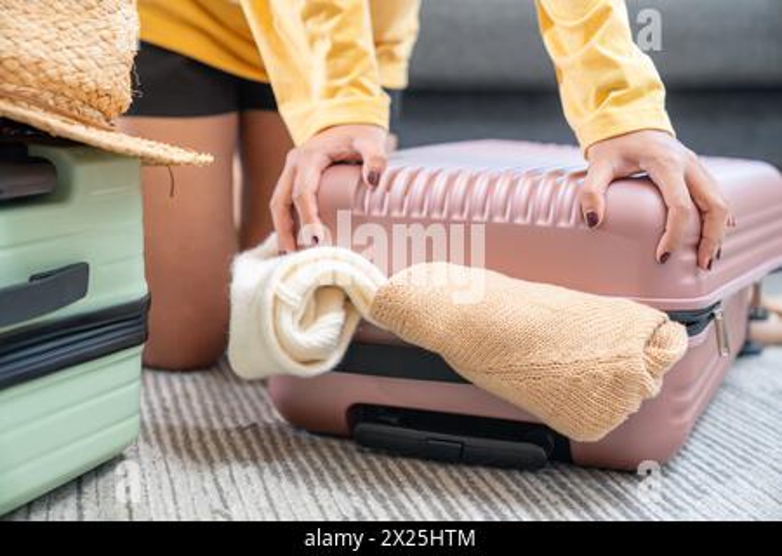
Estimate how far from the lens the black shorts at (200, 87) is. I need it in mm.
Somewhere near 1744 millimeters.
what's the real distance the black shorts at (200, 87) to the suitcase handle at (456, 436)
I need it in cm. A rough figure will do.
Roughly 55 centimeters.
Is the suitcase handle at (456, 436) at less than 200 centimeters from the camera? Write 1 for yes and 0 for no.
1
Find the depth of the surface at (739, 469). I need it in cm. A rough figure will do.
Somewhere near 143 centimeters.
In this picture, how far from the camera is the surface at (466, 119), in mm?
Approximately 2236 millimeters.
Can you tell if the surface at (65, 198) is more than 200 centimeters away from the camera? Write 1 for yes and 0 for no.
0
